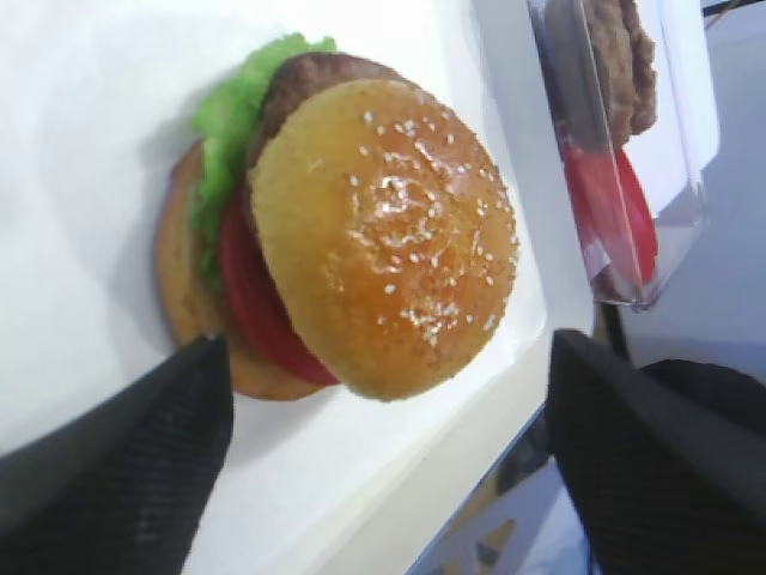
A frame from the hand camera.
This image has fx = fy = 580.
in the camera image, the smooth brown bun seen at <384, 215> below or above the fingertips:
above
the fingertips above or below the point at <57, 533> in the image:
above
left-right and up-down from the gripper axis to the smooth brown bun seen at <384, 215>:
left 0.1 centimetres, then up 3.0 centimetres
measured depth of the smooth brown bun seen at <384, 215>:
13.8 centimetres
